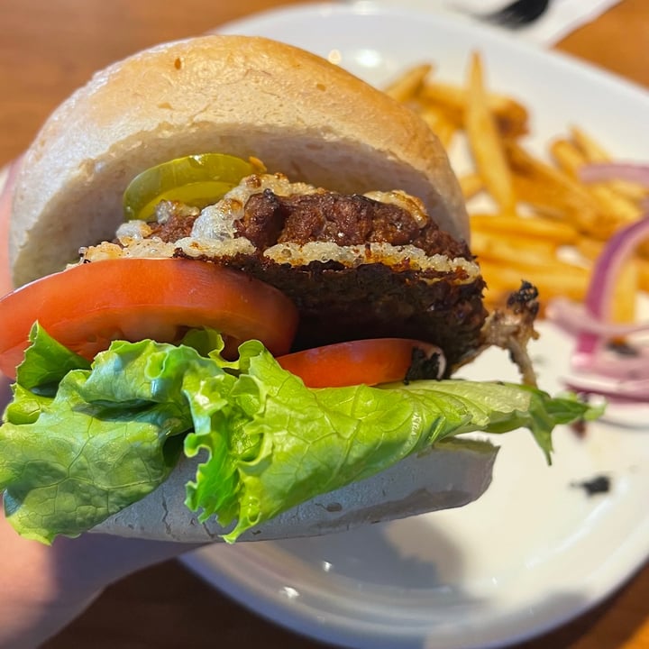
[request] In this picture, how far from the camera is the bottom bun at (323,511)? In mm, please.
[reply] 282
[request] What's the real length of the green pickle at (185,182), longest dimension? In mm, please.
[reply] 37
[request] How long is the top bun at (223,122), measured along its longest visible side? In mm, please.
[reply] 105
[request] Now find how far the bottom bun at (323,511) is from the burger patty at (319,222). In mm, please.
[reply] 76
